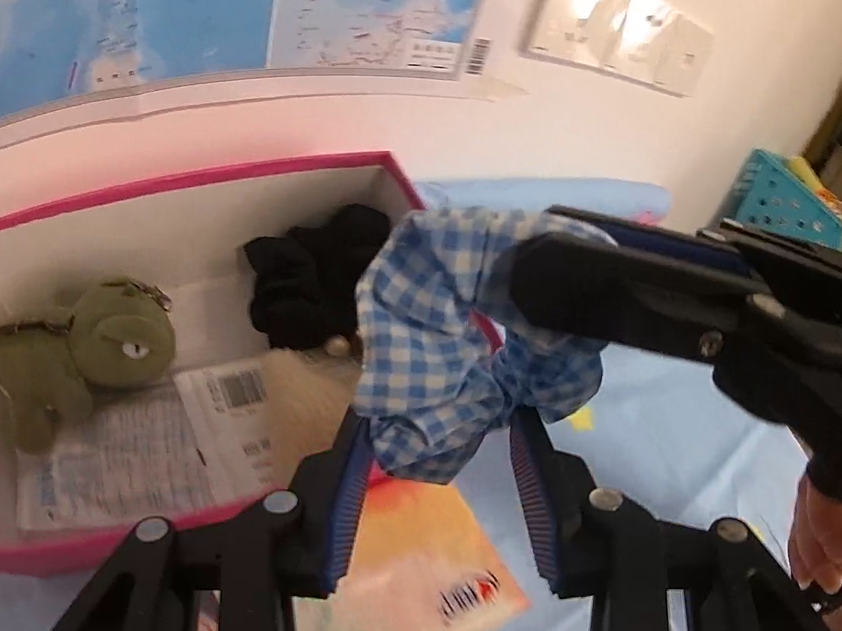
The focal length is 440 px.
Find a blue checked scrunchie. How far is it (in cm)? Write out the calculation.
Pixel: (435, 352)
Edges: (359, 335), (601, 357)
Apparent size = √((601 - 359)² + (357 - 335)²) = 243 px
True size ≈ 6.0 cm
Depth = focal length × true size / apparent size = 440 × 6.0 / 243 = 10.9 cm
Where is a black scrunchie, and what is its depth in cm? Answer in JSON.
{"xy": [314, 280], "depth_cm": 24.4}
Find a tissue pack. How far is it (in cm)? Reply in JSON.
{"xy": [414, 580], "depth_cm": 15.7}
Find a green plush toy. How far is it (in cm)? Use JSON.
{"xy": [93, 345], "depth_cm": 16.8}
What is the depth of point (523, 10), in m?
0.25
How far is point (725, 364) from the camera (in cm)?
6.4
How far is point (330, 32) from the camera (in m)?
0.21
